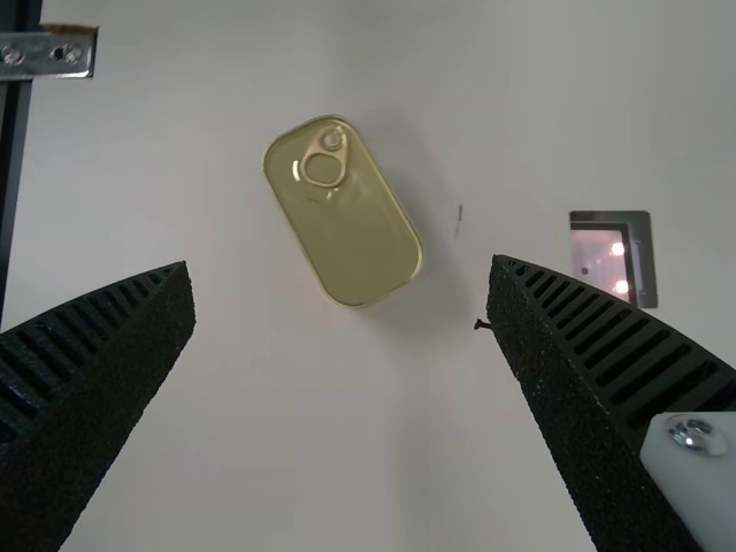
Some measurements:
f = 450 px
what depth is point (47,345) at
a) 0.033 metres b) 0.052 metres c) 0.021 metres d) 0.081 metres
d
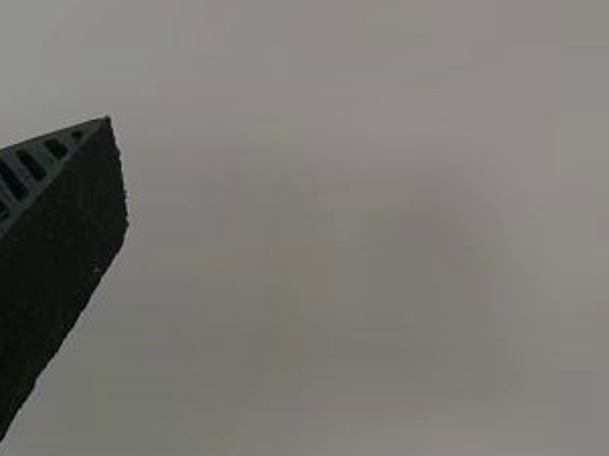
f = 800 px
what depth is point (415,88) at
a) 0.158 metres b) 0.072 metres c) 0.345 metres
c
